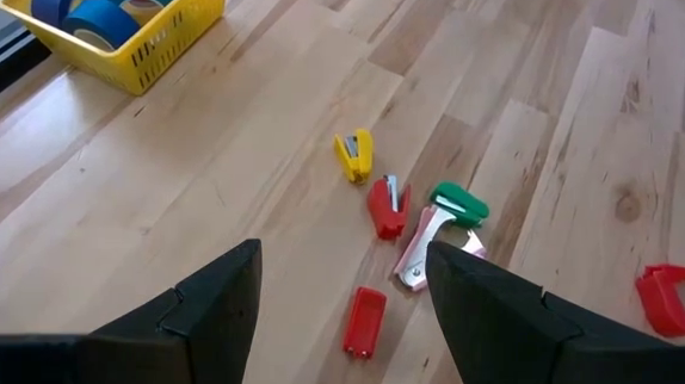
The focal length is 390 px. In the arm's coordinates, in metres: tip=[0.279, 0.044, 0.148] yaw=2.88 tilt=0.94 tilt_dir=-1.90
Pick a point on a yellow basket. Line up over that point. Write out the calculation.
Yellow basket: pixel (131, 67)
Going straight down, the gripper lands at: (306, 364)
Offset right in the picture ~ -0.133 m
Offset up in the picture ~ 0.193 m
Picture right, in the arm's axes = (cos(yaw), sin(yaw)) = (cos(2.88), sin(2.88)) = (-0.966, 0.259)
Picture up, in the arm's axes = (-sin(yaw), cos(yaw)) = (-0.259, -0.966)
Move = offset right * picture right + offset up * picture up = -0.133 * (-0.966, 0.259) + 0.193 * (-0.259, -0.966) = (0.078, -0.221) m
Goal = tip + move = (0.279, 0.044) + (0.078, -0.221) = (0.357, -0.177) m
Distance to move = sqrt(0.078**2 + (-0.221)**2) = 0.234 m
Lined up already (within 0.02 m)? 0.234 >= 0.02, so no
